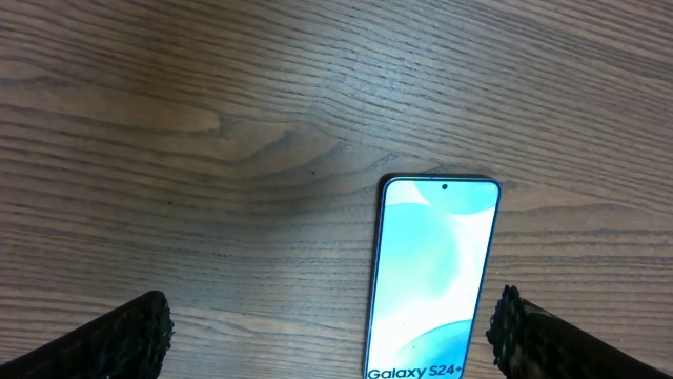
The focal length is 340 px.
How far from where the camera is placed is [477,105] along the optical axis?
0.659 ft

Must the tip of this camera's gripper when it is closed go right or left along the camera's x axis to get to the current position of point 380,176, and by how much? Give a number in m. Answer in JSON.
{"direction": "right", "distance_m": 0.026}

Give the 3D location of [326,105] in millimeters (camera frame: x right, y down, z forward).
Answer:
(-6, -47, 189)

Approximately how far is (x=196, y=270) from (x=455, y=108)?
7.18 inches

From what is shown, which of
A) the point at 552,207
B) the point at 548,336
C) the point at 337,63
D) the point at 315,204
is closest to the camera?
the point at 548,336

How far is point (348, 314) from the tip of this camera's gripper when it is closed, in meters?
0.14

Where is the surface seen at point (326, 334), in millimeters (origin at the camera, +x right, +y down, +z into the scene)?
(-8, 99, 233)

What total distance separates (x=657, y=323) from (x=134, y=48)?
41.6 centimetres

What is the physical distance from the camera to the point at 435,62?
0.19 m

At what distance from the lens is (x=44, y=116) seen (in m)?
0.17

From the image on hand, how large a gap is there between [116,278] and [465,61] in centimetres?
23.9

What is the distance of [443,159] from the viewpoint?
20.8 cm

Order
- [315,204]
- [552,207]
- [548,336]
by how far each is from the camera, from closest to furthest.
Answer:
[548,336], [315,204], [552,207]

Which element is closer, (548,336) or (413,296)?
(548,336)

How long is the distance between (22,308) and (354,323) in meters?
0.20

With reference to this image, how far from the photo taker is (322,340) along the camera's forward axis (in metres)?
0.23

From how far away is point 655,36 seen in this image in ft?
0.67

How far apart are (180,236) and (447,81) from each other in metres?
0.18

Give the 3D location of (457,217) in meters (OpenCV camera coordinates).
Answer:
(0.074, 0.017, 0.210)

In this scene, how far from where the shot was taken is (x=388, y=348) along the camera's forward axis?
0.23 meters

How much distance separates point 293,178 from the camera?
19.8 cm

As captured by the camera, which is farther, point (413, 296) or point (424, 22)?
point (413, 296)

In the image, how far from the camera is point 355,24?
179 mm

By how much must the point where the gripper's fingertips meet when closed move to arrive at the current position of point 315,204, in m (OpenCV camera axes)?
(-0.012, -0.025, 0.110)

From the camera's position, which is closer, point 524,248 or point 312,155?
point 312,155

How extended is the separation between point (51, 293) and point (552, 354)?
0.25m

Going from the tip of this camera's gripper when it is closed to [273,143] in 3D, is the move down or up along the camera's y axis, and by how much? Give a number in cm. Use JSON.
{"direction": "up", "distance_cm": 6.0}
